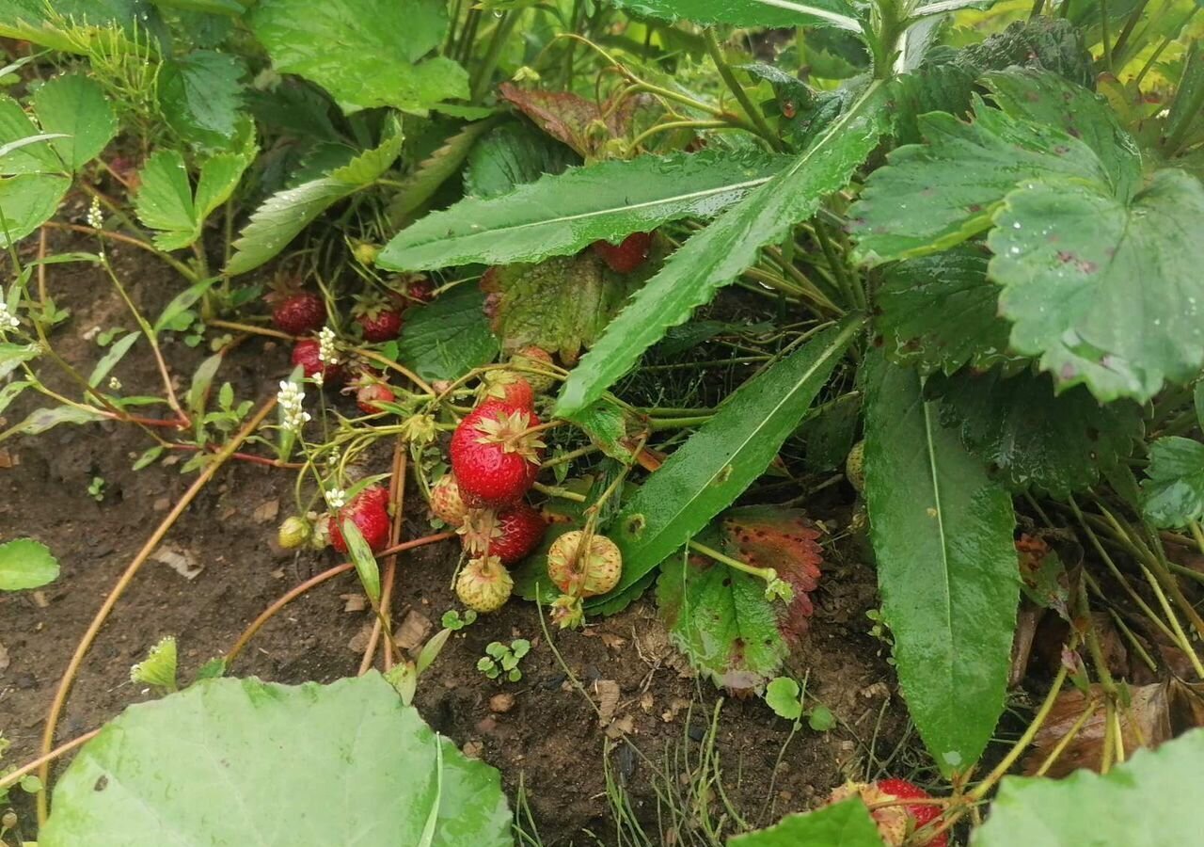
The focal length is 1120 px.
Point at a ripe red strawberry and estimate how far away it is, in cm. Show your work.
Position in the image: (495, 455)
Opposite edges: (484, 507), (506, 404)
Size in the image = √((506 − 484)² + (507 − 404)²) = 105 px
Real size ≈ 3.3 cm
Depth = focal length × real size / size in the image = 1120 × 3.3 / 105 = 35.2 cm
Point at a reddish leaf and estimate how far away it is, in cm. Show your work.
Position in the image: (572, 117)
Opposite edges: (502, 97), (626, 132)
Size in the image = √((626 − 502)² + (132 − 97)²) = 129 px
Real size ≈ 4.7 cm
Depth = focal length × real size / size in the image = 1120 × 4.7 / 129 = 40.8 cm
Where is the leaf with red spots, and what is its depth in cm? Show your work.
Position in the image: (738, 598)
Opposite edges: (704, 673), (784, 511)
Size in the image = √((784 − 704)² + (673 − 511)²) = 181 px
Real size ≈ 5.7 cm
Depth = focal length × real size / size in the image = 1120 × 5.7 / 181 = 35.3 cm
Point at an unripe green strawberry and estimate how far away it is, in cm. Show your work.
Position in the image: (584, 564)
Opposite edges: (548, 558), (622, 570)
Size in the image = √((622 − 548)² + (570 − 558)²) = 75 px
Real size ≈ 2.3 cm
Depth = focal length × real size / size in the image = 1120 × 2.3 / 75 = 34.3 cm
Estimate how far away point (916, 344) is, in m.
0.313
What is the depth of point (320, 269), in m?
0.474
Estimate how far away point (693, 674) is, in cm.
35.3
